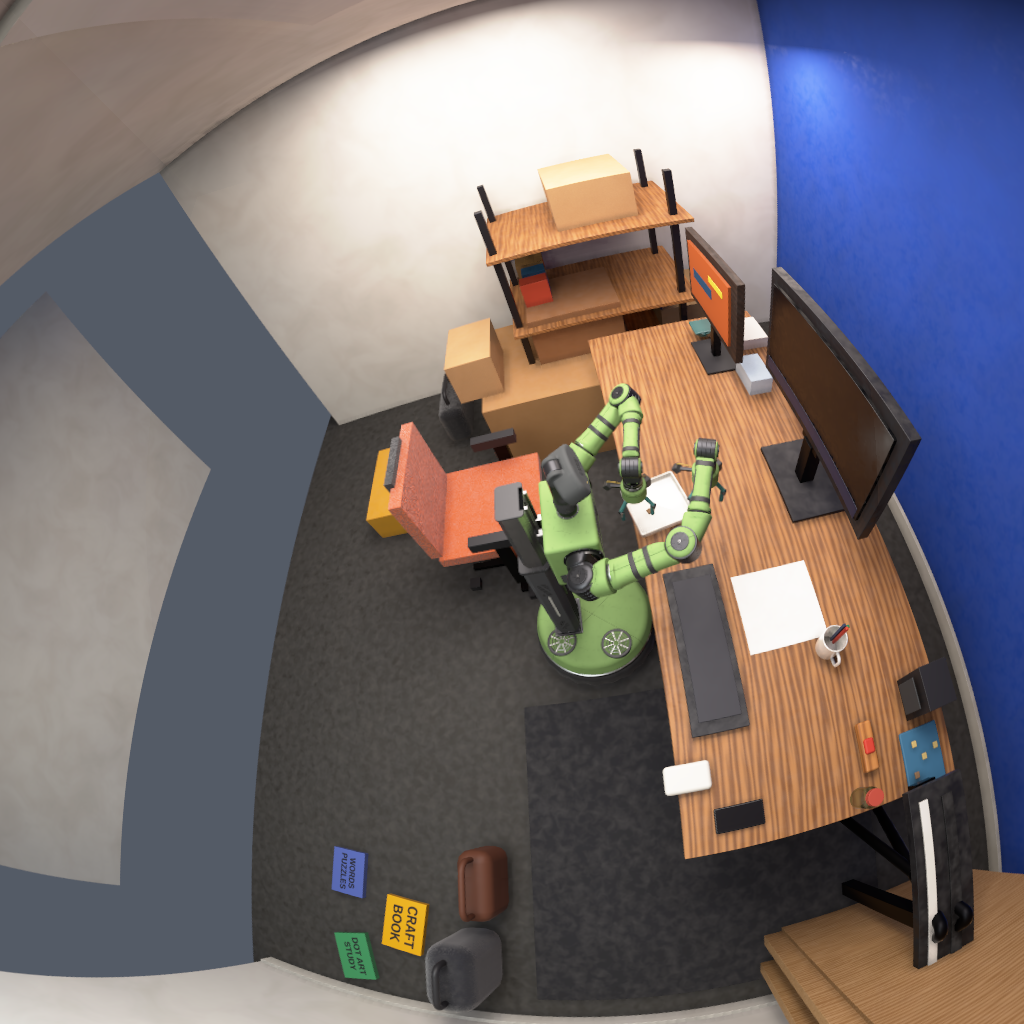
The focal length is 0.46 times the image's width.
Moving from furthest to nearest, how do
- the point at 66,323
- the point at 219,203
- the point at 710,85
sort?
the point at 66,323 > the point at 219,203 > the point at 710,85

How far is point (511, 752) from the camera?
203.1cm

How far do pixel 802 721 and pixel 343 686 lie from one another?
2.348 m

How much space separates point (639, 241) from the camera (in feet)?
8.775

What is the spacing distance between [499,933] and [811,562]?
2065 millimetres

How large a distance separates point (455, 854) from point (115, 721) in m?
3.118

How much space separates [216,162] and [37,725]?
4110mm

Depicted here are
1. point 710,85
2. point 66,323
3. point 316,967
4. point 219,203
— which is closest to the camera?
point 316,967

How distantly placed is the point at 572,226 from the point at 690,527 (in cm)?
175.5

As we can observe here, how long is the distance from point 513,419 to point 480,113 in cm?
187.1

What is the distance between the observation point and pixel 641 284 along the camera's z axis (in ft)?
7.987

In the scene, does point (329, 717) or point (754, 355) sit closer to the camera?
point (754, 355)

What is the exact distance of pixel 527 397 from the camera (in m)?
2.547

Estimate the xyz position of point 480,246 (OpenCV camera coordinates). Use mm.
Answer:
(-206, -1737, 2707)

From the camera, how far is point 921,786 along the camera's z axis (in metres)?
0.770

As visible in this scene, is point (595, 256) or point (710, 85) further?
point (595, 256)

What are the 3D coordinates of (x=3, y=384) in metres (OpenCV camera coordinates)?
(-3.990, -1.000, 1.967)

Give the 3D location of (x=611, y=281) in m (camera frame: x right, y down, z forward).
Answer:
(0.600, -1.390, 2.534)

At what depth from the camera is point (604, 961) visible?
4.296ft

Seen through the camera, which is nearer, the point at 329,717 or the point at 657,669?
the point at 657,669

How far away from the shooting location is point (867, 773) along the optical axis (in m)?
0.942

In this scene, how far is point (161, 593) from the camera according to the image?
346.4 cm

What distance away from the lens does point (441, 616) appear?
2570 mm
